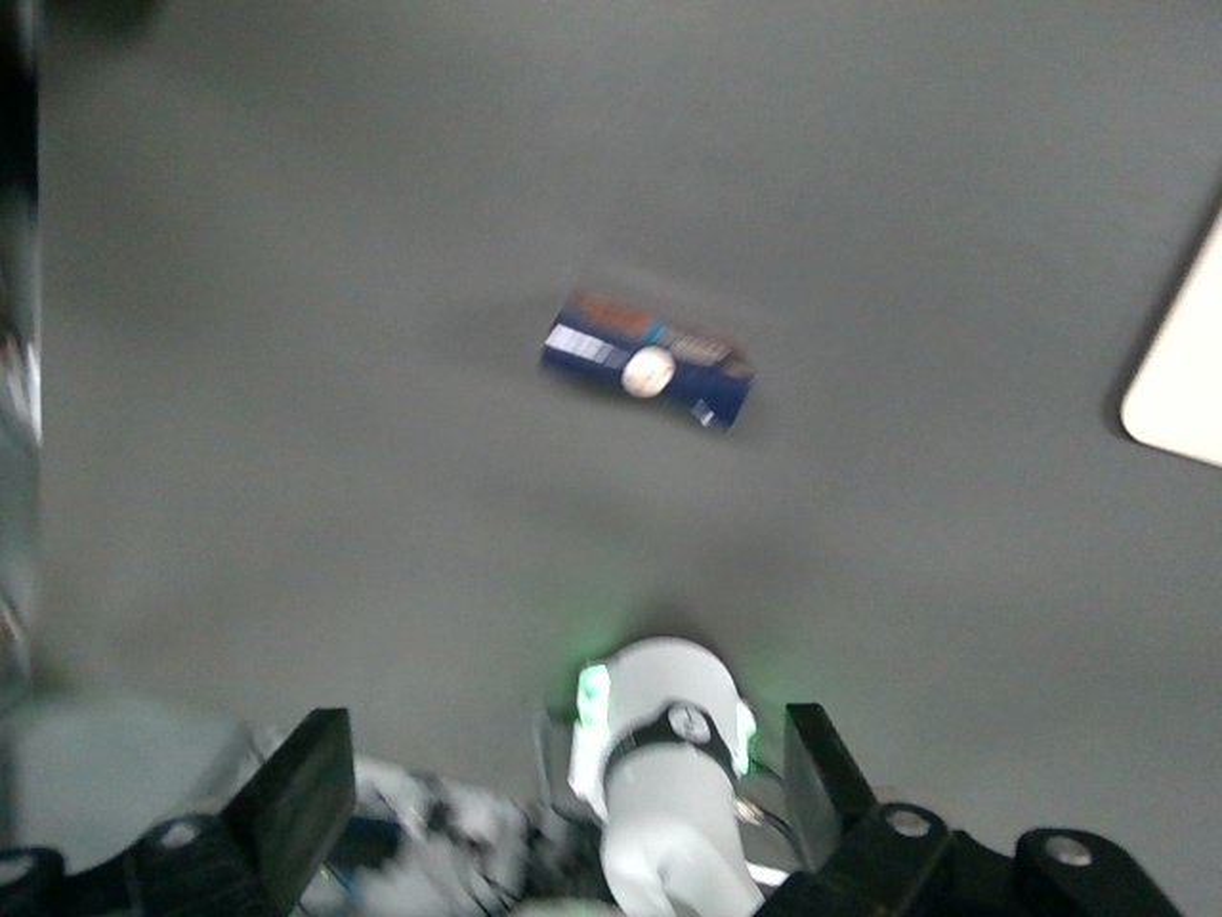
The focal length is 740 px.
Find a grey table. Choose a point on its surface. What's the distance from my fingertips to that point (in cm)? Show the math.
Where the fingertips would meet: pixel (561, 705), depth ≈ 16.3 cm
Grey table: pixel (285, 383), depth ≈ 60.0 cm
Forward = object depth − fingertip depth = 60.0 − 16.3 = 43.7 cm
Right of the fingertips ≈ -25.7 cm
Down from the fingertips ≈ -12.2 cm
Distance = √(forward² + right² + down²) = √(43.7² + (-25.7)² + (-12.2)²) = 52.1 cm
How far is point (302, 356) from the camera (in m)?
0.59
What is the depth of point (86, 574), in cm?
67.6
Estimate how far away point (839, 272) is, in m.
0.54
